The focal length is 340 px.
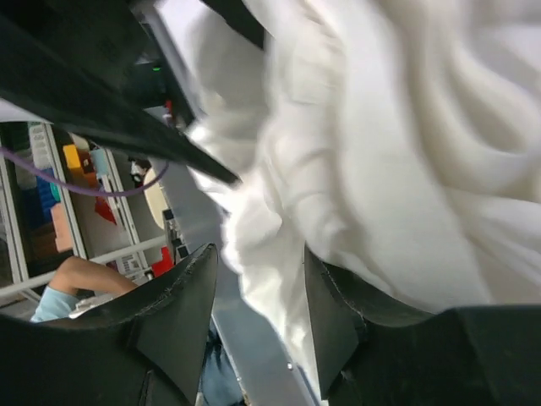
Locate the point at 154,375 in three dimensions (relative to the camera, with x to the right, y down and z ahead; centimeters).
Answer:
(-2.5, 3.6, 7.0)

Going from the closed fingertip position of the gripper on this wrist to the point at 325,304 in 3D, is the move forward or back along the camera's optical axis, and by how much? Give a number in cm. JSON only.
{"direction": "back", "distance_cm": 5.7}

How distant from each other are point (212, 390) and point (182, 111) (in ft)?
2.543

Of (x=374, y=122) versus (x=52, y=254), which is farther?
(x=52, y=254)

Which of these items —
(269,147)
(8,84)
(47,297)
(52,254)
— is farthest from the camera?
(52,254)

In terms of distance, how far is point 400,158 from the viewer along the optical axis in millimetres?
100

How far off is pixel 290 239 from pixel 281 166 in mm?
37

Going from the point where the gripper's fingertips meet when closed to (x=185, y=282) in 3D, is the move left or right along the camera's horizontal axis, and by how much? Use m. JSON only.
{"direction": "left", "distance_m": 0.020}

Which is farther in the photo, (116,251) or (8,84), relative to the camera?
(116,251)

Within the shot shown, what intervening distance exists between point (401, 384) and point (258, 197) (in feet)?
0.353

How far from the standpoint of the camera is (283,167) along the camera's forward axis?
0.426 feet

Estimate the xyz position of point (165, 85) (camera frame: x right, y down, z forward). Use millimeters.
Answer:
(-159, -178, 494)

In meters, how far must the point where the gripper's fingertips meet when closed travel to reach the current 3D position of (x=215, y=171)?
0.040

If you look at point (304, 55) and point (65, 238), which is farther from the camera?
point (65, 238)

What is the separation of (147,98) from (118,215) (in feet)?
4.757

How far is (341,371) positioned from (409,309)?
2.1 centimetres

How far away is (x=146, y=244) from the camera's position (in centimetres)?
174.8

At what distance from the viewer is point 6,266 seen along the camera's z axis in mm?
1501

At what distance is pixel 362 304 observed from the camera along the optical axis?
0.079 metres

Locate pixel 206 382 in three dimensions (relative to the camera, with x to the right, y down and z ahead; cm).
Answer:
(-18.2, 49.1, 92.0)

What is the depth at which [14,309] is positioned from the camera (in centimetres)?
149.9

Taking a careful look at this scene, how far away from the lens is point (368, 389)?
6.1 centimetres

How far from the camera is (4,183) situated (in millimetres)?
1587

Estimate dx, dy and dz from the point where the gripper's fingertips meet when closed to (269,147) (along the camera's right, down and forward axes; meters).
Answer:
(0.004, -0.042, -0.015)

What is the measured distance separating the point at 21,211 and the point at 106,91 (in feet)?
6.164

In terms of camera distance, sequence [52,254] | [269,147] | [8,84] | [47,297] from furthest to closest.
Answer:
[52,254], [47,297], [269,147], [8,84]

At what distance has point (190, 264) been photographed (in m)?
0.114
